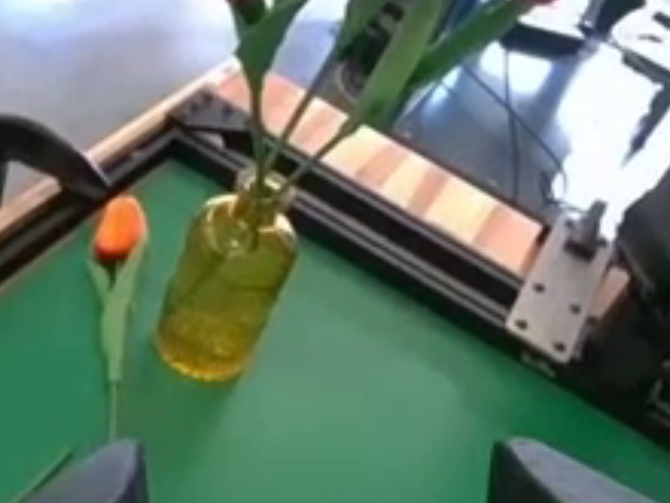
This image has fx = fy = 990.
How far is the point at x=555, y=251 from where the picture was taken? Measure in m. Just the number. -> 0.818
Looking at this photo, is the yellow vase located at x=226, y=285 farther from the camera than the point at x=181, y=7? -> No
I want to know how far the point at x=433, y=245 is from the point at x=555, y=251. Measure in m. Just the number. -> 0.112
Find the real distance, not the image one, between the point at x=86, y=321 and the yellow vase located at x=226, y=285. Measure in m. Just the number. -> 0.101
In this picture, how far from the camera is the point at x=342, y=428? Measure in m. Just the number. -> 0.604
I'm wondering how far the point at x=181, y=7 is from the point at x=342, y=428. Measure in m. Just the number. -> 2.386
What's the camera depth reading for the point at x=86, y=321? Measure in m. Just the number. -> 0.591
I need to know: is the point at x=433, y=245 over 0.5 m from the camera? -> Yes
